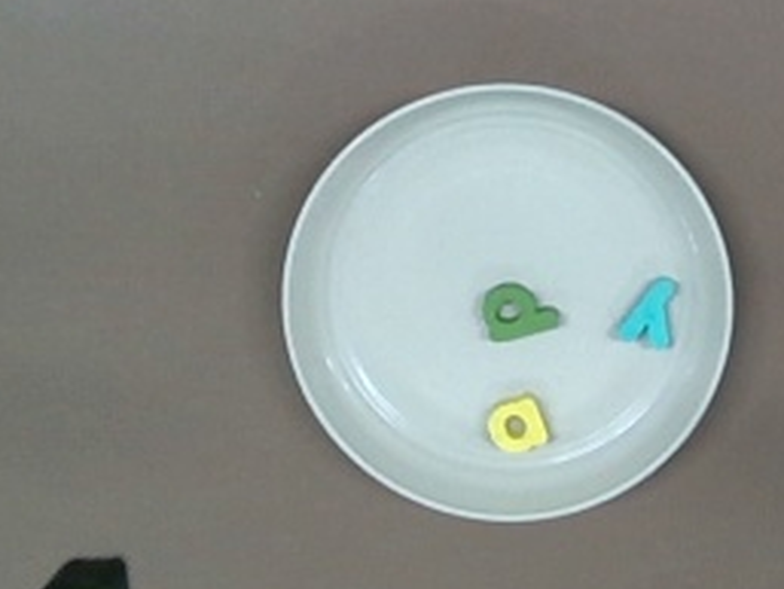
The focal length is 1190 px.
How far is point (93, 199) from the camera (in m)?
0.54
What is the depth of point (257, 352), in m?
0.55
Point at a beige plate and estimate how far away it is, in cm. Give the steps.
Position in the image: (410, 251)
Edge pixels: (282, 302), (733, 302)
Apparent span = 733 - 282 = 451 px
True span ≈ 20.0 cm
Distance from the camera = focal length · true span / apparent span = 1190 · 20.0 / 451 = 52.8 cm
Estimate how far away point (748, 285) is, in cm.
53.8
